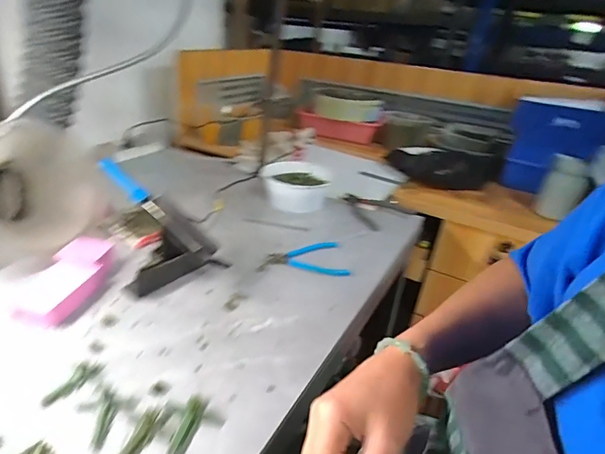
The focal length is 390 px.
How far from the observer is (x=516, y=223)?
0.931 m

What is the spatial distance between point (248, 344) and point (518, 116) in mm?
905

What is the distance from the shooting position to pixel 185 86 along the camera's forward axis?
4.064 feet

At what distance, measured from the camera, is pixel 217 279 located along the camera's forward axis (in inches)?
24.27

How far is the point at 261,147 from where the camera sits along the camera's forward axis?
1161mm

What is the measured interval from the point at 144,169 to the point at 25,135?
1.346 feet

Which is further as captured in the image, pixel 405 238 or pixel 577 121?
pixel 577 121

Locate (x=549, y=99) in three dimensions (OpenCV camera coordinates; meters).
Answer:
(0.779, -0.403, 1.278)

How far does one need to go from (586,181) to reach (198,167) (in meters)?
0.963

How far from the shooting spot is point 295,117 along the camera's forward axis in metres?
1.447

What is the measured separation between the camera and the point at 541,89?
1245 mm

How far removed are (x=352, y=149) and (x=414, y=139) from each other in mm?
208

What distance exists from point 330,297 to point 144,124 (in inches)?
32.95

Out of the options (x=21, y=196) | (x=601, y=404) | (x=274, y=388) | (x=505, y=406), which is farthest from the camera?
(x=21, y=196)

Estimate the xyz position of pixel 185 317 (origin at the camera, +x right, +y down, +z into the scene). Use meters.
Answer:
(-0.164, 0.127, 0.536)

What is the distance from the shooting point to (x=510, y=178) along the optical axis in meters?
1.097

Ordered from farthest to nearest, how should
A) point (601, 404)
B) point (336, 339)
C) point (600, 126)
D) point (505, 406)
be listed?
point (600, 126)
point (336, 339)
point (505, 406)
point (601, 404)

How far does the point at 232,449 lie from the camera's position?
1.240ft

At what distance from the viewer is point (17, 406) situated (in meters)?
0.388

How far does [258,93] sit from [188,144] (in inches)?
18.77

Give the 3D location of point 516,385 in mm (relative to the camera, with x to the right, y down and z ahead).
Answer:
(122, 91, 230)

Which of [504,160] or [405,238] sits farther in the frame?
[504,160]

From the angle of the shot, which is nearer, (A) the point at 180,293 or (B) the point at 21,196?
(A) the point at 180,293
